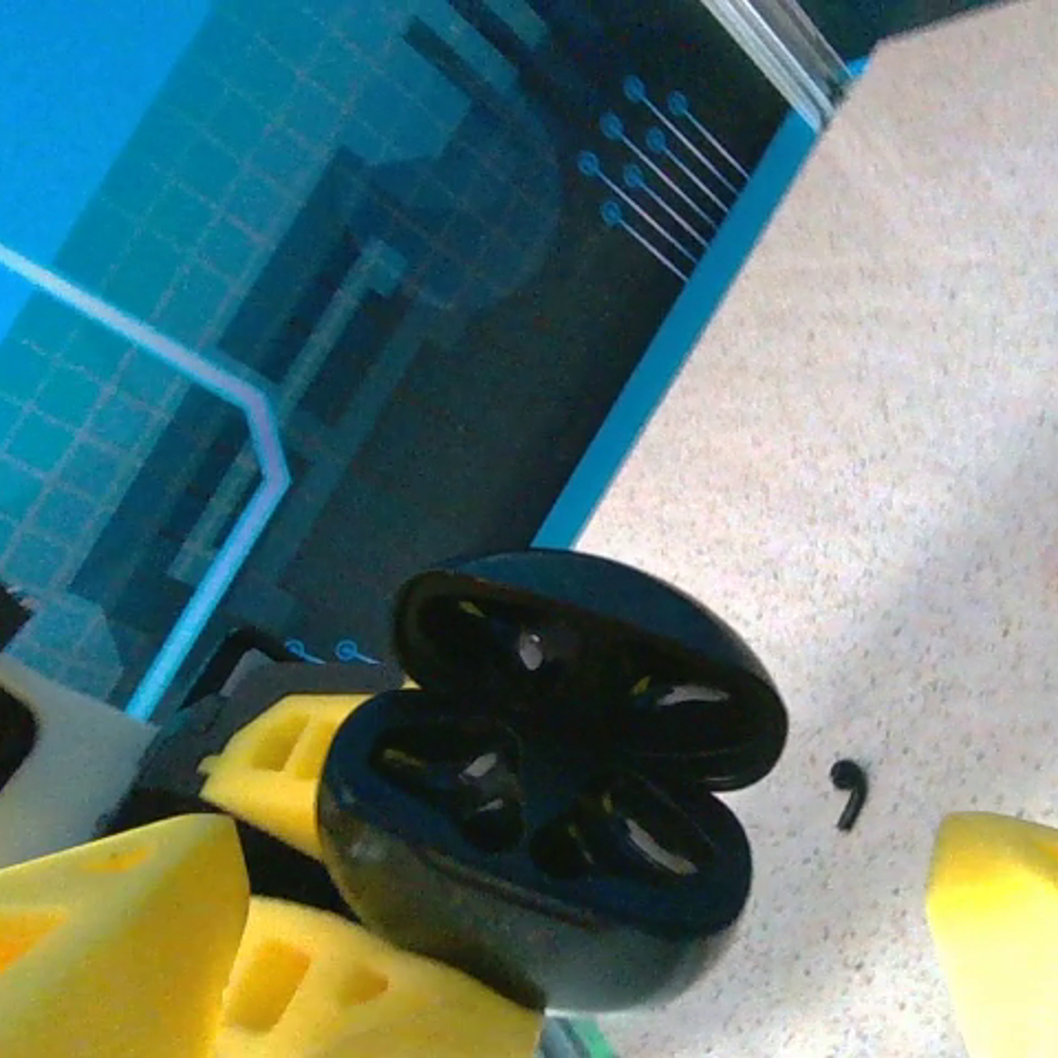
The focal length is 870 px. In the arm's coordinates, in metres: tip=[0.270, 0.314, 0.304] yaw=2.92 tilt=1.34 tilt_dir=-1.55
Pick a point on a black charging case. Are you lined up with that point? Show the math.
Black charging case: at (527, 827)
Where the gripper would land if lowered vertically: (584, 858)
Gap right in the image ≈ 0.000 m
Gap up in the image ≈ 0.001 m
Image right, in the arm's axes = (cos(yaw), sin(yaw)) = (cos(2.92), sin(2.92)) = (-0.976, 0.220)
Image up, in the arm's axes = (-sin(yaw), cos(yaw)) = (-0.220, -0.976)
Move = gap right · image right + gap up · image up = 0.000 · (-0.976, 0.220) + 0.001 · (-0.220, -0.976) = (0.000, -0.001) m
Target = tip + move = (0.270, 0.314) + (0.000, -0.001) = (0.270, 0.313) m
Length of the move = √(0.000² + (-0.001)²) = 0.001 m
Lined up (within 0.02 m)? 0.001 < 0.02, so yes
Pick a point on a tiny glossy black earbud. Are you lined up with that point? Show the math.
Tiny glossy black earbud: at (845, 772)
Where the gripper would land if lowered vertically: (584, 858)
Gap right in the image ≈ -0.111 m (as if seen from straight overhead; perspective puts the point's pixel right of the landing spot)
Gap up in the image ≈ 0.165 m
Image right, in the arm's axes = (cos(yaw), sin(yaw)) = (cos(2.92), sin(2.92)) = (-0.976, 0.220)
Image up, in the arm's axes = (-sin(yaw), cos(yaw)) = (-0.220, -0.976)
Move = gap right · image right + gap up · image up = -0.111 · (-0.976, 0.220) + 0.165 · (-0.220, -0.976) = (0.072, -0.185) m
Target = tip + move = (0.270, 0.314) + (0.072, -0.185) = (0.342, 0.129) m
Length of the move = √(0.072² + (-0.185)²) = 0.199 m
Lined up (within 0.02 m)? 0.199 ≥ 0.02, so no
